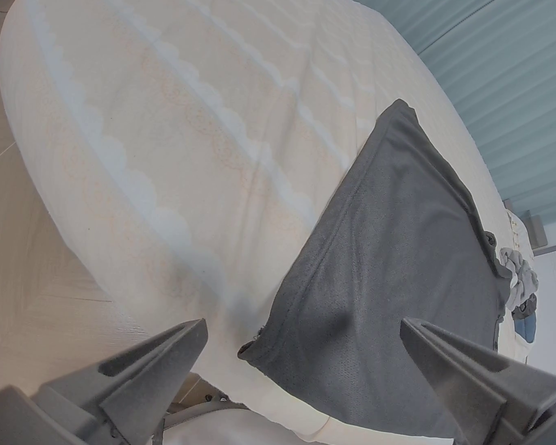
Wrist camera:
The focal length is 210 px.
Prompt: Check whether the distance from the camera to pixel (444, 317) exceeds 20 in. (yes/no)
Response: no

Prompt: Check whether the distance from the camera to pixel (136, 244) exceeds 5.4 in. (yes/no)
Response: no

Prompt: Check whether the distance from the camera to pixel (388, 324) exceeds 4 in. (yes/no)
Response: yes

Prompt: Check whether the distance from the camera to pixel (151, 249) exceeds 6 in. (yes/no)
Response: no

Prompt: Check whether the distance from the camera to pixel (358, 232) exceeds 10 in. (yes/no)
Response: no

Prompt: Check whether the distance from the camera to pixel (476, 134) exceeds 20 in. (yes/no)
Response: yes

